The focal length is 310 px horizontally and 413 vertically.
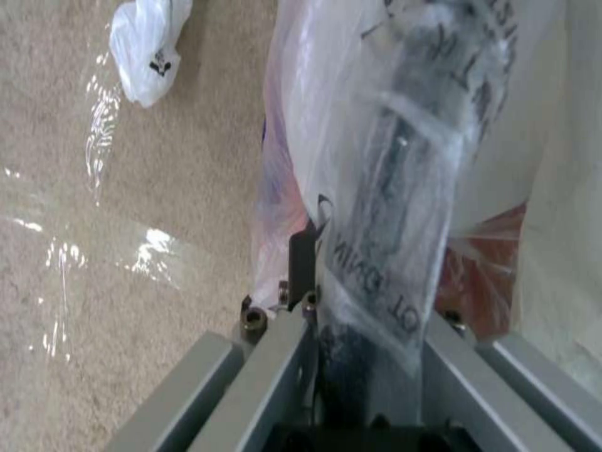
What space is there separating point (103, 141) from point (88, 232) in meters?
0.07

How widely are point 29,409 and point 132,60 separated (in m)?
0.31

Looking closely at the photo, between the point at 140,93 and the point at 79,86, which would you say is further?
the point at 79,86

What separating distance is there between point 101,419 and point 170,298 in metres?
0.13

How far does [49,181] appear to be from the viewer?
1.019 ft

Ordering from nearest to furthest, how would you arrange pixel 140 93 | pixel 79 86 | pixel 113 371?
pixel 140 93 → pixel 79 86 → pixel 113 371

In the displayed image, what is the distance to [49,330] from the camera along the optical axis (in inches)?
12.90

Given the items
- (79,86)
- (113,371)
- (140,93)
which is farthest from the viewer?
(113,371)

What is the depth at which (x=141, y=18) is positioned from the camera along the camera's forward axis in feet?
0.81

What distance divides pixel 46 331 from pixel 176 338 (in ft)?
0.45

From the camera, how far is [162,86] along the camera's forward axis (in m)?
0.27

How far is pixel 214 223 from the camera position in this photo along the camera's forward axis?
12.94 inches

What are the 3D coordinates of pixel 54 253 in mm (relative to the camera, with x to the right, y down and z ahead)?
(-258, 22, 319)

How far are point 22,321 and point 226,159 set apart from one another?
255mm

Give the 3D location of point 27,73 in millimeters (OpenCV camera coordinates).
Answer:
(-268, -112, 299)

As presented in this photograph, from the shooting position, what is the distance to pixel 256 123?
32.1 centimetres

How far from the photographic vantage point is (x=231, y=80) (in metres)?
0.31

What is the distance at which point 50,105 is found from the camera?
11.92 inches

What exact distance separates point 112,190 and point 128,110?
0.209 ft

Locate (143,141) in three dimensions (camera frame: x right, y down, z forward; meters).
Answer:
(-0.161, -0.065, 0.313)

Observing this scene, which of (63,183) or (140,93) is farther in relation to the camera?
(63,183)

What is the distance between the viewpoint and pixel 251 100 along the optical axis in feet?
1.04
